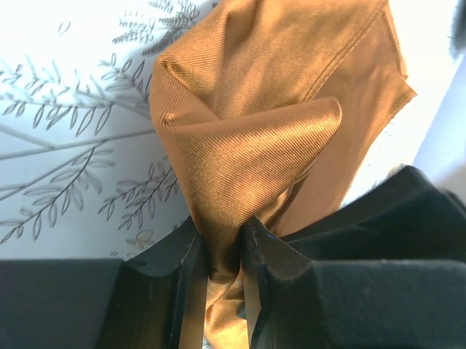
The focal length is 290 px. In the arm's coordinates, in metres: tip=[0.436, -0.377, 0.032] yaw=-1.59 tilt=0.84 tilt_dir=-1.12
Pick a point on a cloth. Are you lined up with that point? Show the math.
Cloth: pixel (274, 96)
Where the gripper would land if lowered straight down: (213, 204)
Offset right in the image ≈ 0.026 m
Offset up in the image ≈ 0.058 m
Image right, in the arm's axes = (cos(yaw), sin(yaw)) = (cos(-1.59), sin(-1.59)) = (-0.019, -1.000)
Image up, in the arm's axes = (-sin(yaw), cos(yaw)) = (1.000, -0.019)
Move = offset right × image right + offset up × image up = 0.026 × (-0.019, -1.000) + 0.058 × (1.000, -0.019) = (0.058, -0.027) m
Goal = tip + move = (0.436, -0.377) + (0.058, -0.027) = (0.494, -0.404) m
Length of the move = √(0.058² + (-0.027)²) = 0.064 m
Lined up (within 0.02 m)? 0.064 ≥ 0.02, so no
